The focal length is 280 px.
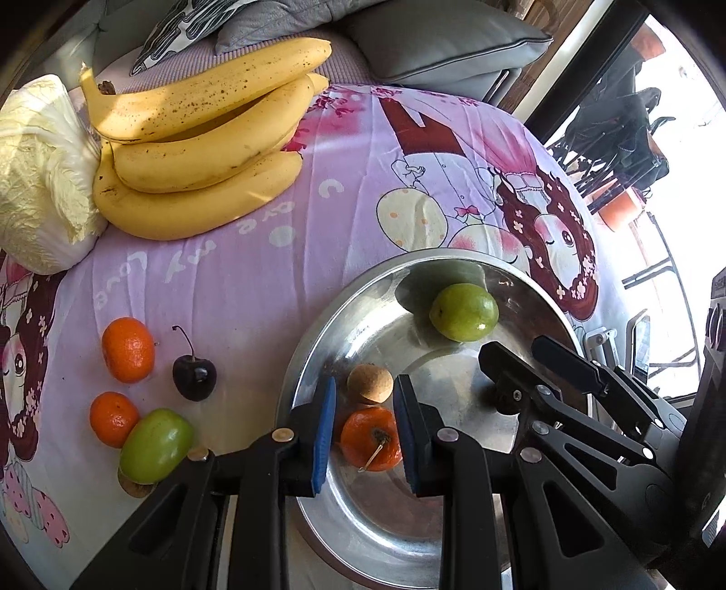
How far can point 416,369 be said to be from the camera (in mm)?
178

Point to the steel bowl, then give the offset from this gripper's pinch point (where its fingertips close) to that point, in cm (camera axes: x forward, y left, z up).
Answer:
[312, 345], offset (0.8, 2.4, 1.8)

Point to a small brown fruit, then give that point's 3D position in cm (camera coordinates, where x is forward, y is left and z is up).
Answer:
(370, 383), at (14.9, -0.5, -3.9)

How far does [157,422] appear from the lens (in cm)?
11.3

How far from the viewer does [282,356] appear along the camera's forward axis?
0.526ft

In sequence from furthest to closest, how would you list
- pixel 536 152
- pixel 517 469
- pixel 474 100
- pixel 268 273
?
1. pixel 474 100
2. pixel 536 152
3. pixel 268 273
4. pixel 517 469

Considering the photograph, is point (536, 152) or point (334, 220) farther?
point (536, 152)

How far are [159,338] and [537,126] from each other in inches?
38.97

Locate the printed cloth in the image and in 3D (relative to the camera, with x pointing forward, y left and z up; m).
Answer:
(317, 218), at (0.192, 0.032, 0.068)

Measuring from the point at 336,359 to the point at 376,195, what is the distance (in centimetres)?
13.3

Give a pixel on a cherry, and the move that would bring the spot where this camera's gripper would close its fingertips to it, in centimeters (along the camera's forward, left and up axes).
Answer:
(194, 376), offset (0.2, 9.3, -0.1)

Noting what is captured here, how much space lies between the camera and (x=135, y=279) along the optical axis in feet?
0.494

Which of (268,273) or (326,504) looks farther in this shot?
(268,273)

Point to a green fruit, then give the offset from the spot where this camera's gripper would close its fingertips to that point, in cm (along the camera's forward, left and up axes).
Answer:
(156, 444), offset (-2.4, 11.0, -3.7)

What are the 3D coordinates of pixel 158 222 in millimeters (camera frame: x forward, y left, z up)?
(148, 142, 62)

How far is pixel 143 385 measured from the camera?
13.5 centimetres

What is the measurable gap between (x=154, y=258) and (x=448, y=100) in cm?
40.1

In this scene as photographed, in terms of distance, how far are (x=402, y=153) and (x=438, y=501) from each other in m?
0.293

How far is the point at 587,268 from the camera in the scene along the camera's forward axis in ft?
0.790

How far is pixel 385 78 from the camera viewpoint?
11.28 inches

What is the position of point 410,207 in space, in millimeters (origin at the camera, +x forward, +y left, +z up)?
(209, -39, 84)

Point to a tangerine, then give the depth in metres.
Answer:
(372, 438), 0.131 metres

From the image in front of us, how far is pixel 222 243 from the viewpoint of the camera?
6.89 inches
